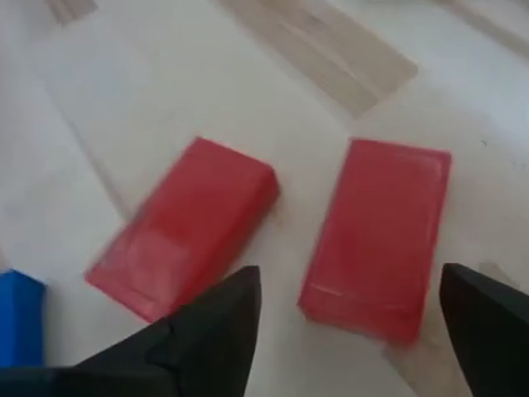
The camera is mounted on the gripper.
narrower than 1 centimeter, the red block at 376,236? Return a boolean.

False

What size is the red block at 376,236 along its longest edge in cm?

Roughly 6 centimeters

How far is the red block at 376,236 from me, looking through this camera in cm?

Roughly 12 centimeters

